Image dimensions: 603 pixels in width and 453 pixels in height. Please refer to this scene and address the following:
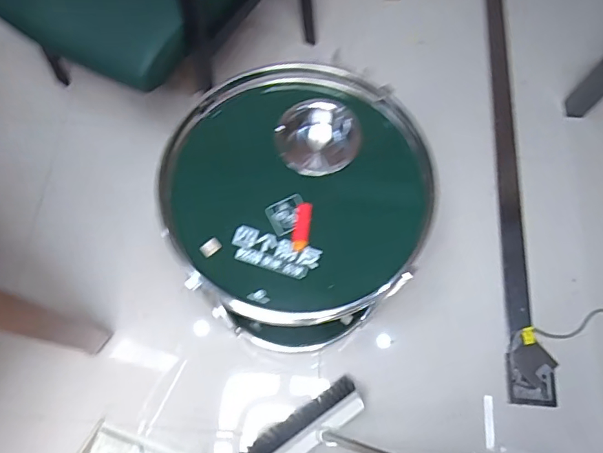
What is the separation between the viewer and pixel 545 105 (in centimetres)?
158.9

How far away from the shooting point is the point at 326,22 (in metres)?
1.554

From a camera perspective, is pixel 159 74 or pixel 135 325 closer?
pixel 159 74

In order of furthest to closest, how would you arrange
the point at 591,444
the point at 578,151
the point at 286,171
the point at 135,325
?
1. the point at 135,325
2. the point at 578,151
3. the point at 591,444
4. the point at 286,171

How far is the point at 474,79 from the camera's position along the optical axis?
5.220 feet

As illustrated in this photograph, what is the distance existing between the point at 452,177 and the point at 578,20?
36.94 inches

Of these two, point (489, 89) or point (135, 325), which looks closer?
point (489, 89)

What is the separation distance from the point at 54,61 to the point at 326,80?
3.384ft

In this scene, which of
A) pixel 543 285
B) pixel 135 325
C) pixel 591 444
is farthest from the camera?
pixel 135 325

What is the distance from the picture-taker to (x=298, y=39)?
1564 mm

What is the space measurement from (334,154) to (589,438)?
97.8 centimetres

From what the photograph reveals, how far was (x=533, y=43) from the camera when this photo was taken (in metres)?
1.863

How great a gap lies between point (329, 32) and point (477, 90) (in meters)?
0.521

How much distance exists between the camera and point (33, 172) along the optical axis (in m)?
1.530

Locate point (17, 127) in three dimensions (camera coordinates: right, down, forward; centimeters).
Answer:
(-88.2, -30.8, 149.5)

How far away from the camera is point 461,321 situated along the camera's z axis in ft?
4.499

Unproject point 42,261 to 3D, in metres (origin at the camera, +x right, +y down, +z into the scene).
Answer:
(-0.739, 0.098, 1.372)

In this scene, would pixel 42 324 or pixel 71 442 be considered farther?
pixel 71 442

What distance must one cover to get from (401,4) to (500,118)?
1.593ft

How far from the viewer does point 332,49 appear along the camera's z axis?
5.246 feet

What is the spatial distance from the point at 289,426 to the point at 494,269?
707 mm

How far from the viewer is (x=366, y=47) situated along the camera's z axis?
1598 mm

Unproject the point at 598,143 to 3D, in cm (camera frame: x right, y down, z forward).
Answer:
(92.8, -25.8, 150.4)
